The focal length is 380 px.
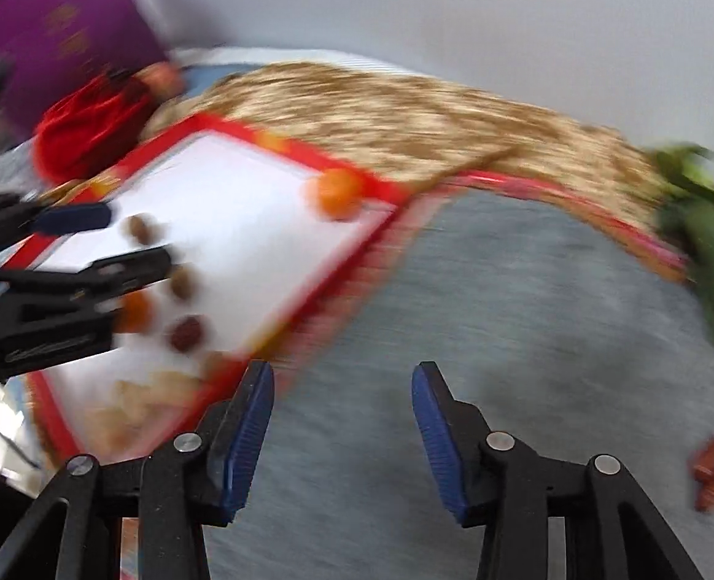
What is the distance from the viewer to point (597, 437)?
154mm

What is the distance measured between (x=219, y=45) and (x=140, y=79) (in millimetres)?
253

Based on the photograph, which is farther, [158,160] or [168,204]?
[158,160]

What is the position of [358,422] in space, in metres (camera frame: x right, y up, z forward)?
(0.001, -0.064, 0.175)

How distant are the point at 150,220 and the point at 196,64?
387 millimetres

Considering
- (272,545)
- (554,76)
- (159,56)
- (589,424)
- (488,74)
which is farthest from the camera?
(159,56)

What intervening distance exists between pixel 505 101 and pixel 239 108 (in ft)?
0.910

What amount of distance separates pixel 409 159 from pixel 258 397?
0.751 ft

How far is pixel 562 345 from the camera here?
182mm

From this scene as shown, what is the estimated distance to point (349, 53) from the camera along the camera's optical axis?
0.407 meters

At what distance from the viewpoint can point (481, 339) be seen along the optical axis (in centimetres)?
19.4

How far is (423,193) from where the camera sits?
0.242 meters

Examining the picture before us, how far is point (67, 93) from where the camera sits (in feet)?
1.183

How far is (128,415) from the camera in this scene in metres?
0.168

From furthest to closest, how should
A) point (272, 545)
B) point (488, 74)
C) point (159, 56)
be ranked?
1. point (159, 56)
2. point (488, 74)
3. point (272, 545)

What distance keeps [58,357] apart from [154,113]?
0.373 meters

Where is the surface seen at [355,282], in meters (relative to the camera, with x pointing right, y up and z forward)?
(-0.001, 0.005, 0.216)

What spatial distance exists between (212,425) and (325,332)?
12.2 cm

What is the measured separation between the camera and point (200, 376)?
17.9cm

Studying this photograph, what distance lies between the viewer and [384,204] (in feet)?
0.822

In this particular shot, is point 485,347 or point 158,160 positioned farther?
point 158,160

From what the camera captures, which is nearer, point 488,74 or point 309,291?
point 309,291

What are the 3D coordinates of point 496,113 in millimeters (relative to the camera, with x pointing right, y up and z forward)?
(127, 156, 296)
